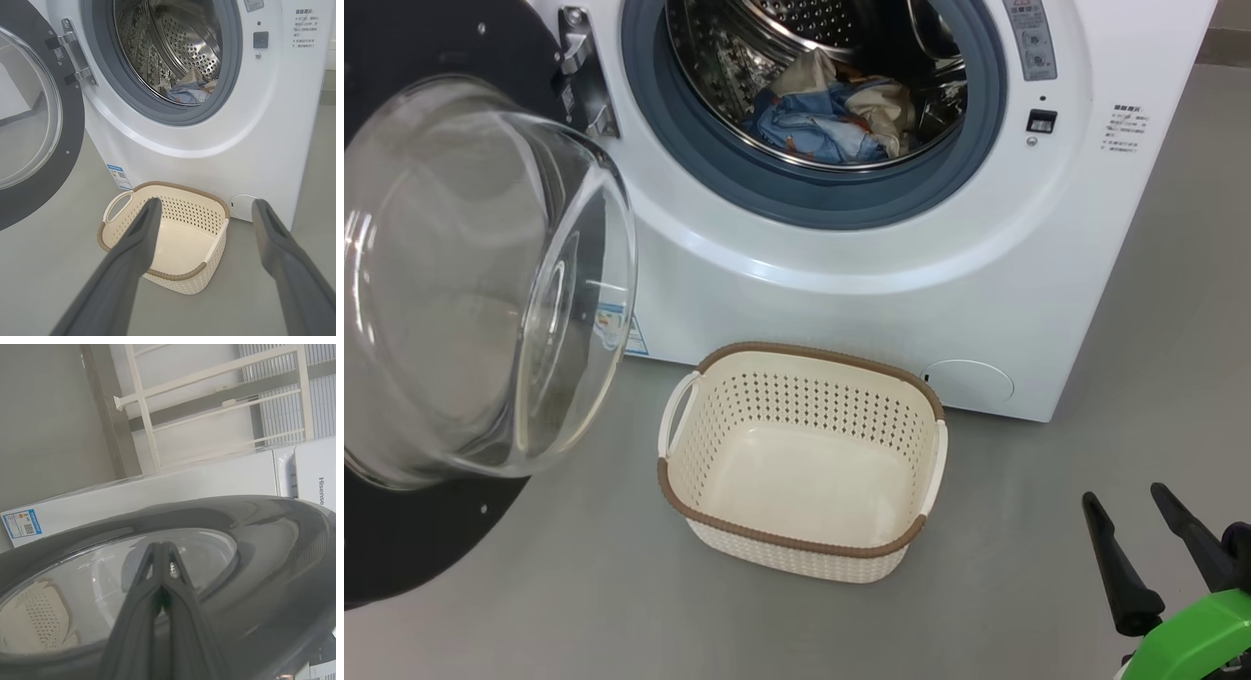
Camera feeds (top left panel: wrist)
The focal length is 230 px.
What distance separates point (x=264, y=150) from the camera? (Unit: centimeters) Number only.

44.2

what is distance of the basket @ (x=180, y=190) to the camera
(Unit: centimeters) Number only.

62.1

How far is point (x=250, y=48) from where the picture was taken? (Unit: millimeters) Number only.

365

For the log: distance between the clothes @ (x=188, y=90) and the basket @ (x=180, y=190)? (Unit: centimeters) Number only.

26.8

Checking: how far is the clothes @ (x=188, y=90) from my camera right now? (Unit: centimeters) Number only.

63.0

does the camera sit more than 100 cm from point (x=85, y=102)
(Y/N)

N

